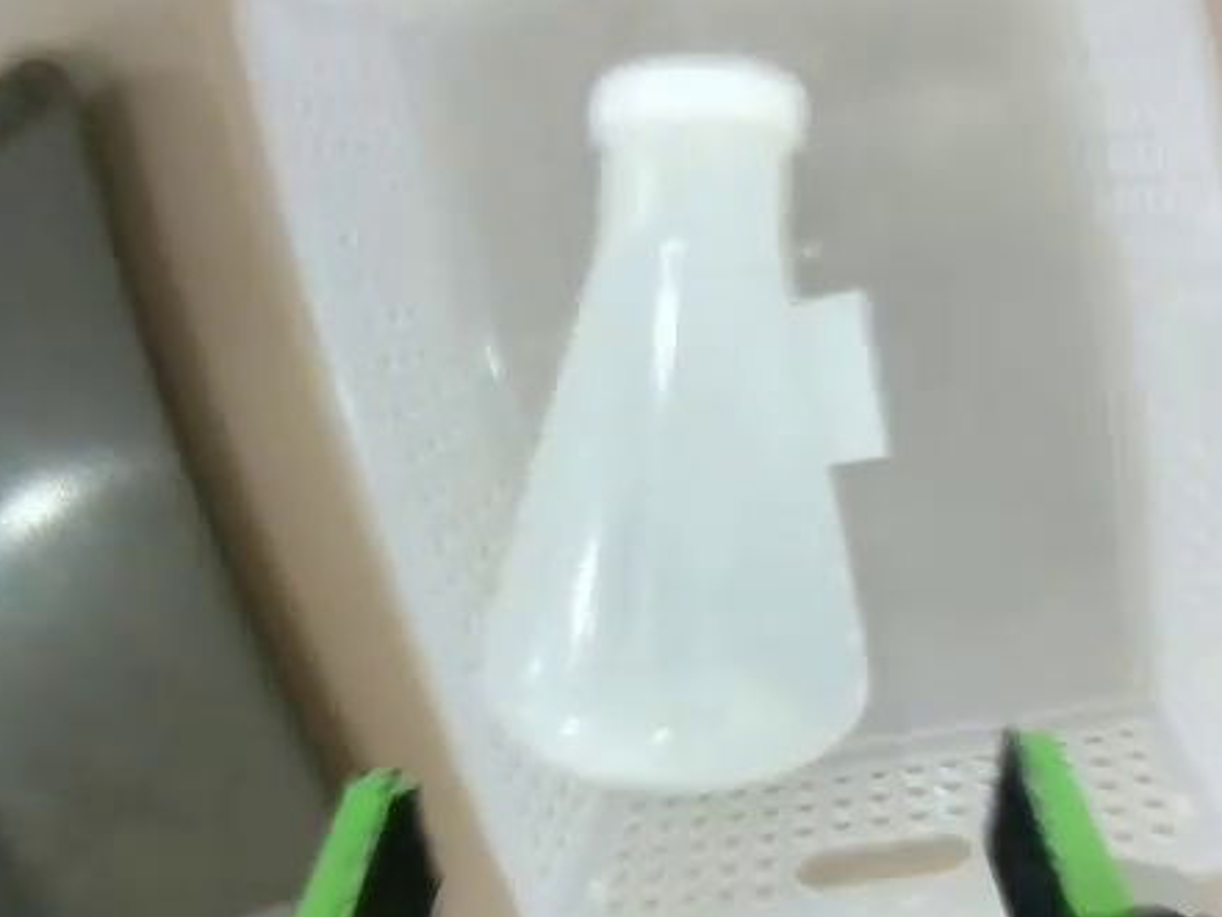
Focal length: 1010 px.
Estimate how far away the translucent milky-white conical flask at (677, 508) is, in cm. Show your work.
Physical size ~ 18.2 cm
Edges: (677, 59), (677, 790)
Apparent size = 790 - 59 = 731 px
Distance = focal length * physical size / apparent size = 1010 * 18.2 / 731 = 25.1 cm
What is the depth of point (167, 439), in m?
0.317
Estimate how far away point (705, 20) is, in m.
0.258
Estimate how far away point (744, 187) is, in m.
0.231
